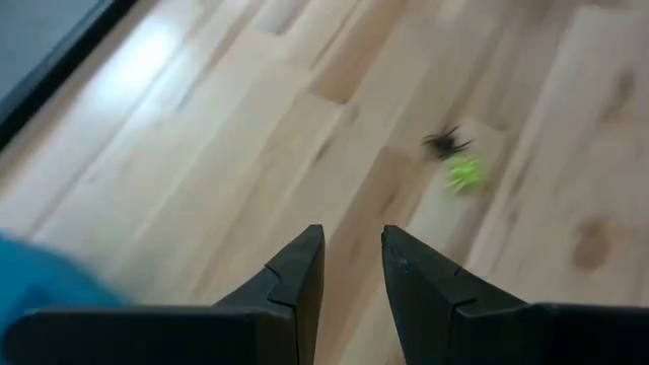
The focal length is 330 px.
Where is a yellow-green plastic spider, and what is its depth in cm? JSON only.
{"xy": [467, 176], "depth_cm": 23.9}
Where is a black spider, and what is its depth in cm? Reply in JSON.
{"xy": [440, 142], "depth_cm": 25.2}
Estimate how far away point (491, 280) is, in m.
0.213
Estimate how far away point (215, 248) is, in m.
0.249
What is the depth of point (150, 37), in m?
0.339
